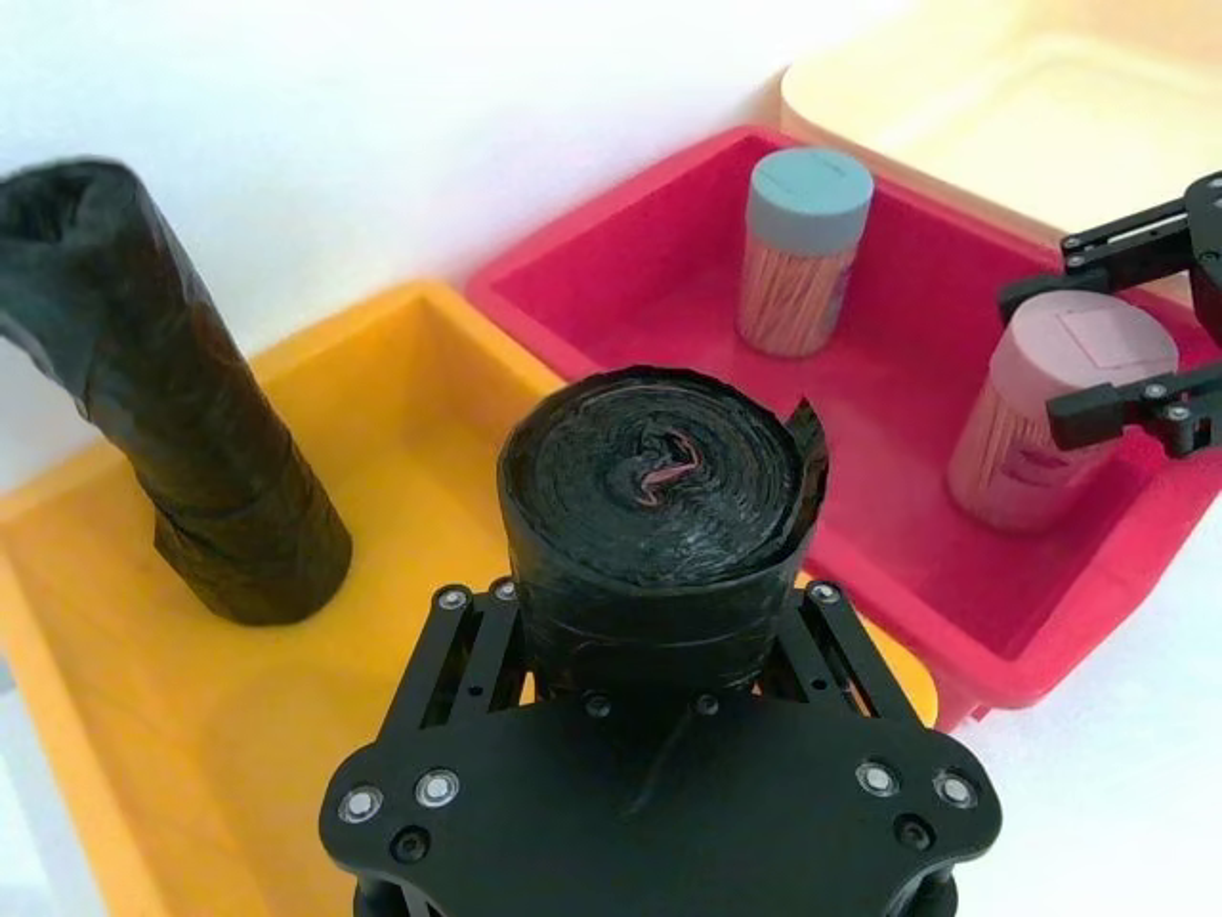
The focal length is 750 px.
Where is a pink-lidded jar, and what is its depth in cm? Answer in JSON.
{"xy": [1072, 342], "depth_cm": 24.1}
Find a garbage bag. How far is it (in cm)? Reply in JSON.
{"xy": [107, 306], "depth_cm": 17.4}
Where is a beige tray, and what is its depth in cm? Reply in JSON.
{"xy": [1051, 115], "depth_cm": 48.3}
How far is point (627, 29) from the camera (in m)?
0.308
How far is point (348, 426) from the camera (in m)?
0.298
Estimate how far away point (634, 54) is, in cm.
31.7
